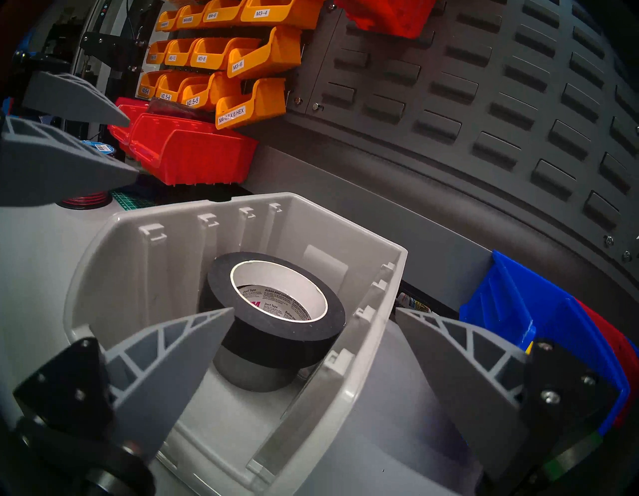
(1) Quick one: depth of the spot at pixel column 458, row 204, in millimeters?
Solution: 286
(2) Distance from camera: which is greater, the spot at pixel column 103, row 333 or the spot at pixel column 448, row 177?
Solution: spot at pixel column 448, row 177
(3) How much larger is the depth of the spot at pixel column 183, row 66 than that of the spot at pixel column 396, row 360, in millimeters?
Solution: 160
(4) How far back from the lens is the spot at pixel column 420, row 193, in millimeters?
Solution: 306
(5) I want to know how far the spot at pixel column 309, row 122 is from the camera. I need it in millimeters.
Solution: 363
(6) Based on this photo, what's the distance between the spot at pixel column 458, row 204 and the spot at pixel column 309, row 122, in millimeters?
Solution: 244
